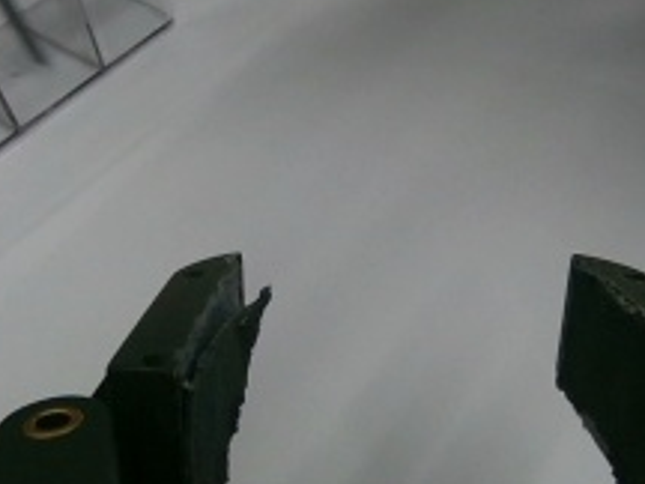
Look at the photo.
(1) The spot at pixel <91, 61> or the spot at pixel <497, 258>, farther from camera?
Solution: The spot at pixel <91, 61>.
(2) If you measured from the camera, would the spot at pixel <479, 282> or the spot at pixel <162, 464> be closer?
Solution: The spot at pixel <162, 464>.
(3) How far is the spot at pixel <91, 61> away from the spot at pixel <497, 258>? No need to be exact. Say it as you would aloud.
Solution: Seventeen centimetres.
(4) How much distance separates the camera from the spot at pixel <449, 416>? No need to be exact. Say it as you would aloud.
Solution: Eighteen centimetres.
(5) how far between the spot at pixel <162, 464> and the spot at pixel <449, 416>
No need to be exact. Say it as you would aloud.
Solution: Twelve centimetres.
